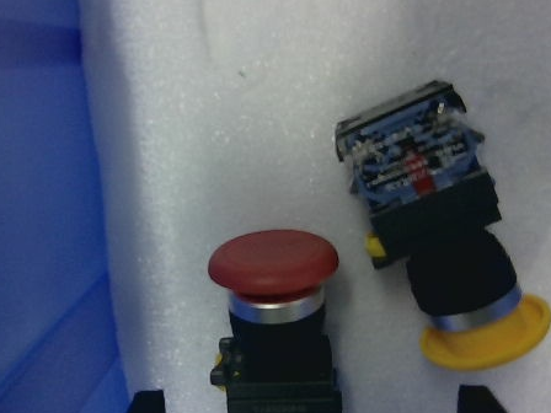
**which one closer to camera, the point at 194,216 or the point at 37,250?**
point at 37,250

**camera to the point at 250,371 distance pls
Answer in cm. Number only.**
18.9

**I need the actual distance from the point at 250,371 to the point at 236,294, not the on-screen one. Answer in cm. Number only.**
2.7

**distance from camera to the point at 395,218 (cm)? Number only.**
17.1

